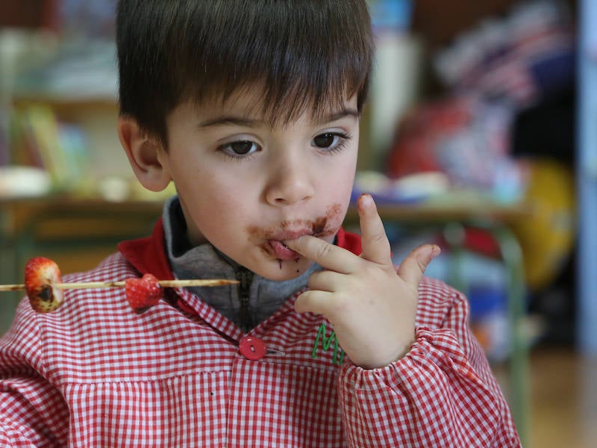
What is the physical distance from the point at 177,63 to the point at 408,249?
2701 millimetres

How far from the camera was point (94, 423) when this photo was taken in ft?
2.91

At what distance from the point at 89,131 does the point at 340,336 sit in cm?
346

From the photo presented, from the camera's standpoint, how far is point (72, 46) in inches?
153

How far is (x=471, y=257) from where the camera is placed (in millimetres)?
3508

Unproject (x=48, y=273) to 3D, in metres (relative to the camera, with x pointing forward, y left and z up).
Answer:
(0.84, 0.24, -0.05)

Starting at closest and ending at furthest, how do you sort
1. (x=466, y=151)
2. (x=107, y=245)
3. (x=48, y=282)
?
(x=48, y=282) < (x=107, y=245) < (x=466, y=151)

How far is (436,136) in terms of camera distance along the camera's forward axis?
3610mm

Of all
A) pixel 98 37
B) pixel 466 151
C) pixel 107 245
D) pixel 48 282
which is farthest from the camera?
pixel 98 37

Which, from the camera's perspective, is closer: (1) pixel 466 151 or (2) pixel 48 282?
(2) pixel 48 282

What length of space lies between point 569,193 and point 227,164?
2.98 m

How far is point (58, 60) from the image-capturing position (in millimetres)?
3926

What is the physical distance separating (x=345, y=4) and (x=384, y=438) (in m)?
0.42

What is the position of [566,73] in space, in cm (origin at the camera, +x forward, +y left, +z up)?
(360, -108, 61)

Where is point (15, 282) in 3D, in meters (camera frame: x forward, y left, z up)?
(2.46, 0.79, -0.16)

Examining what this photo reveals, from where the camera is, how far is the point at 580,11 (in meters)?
3.52

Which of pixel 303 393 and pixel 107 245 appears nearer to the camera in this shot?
pixel 303 393

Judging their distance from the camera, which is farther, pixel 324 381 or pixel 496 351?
pixel 496 351

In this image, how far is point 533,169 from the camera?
11.8ft

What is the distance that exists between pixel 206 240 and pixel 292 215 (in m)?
0.16

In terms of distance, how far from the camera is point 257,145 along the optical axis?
85 centimetres

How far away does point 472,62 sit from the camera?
384 centimetres

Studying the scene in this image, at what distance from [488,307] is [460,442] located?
8.42 ft
